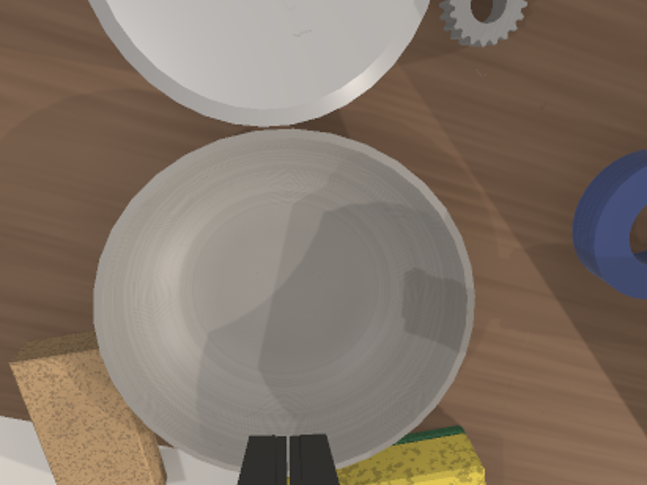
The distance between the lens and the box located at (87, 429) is 24cm.
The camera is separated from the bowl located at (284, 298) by 25cm.
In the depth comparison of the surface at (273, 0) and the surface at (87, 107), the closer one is the surface at (273, 0).
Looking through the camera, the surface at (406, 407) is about 25cm away.
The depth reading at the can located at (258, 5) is 12cm.
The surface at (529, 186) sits 25cm from the camera.
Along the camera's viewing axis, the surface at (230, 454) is 24cm out.
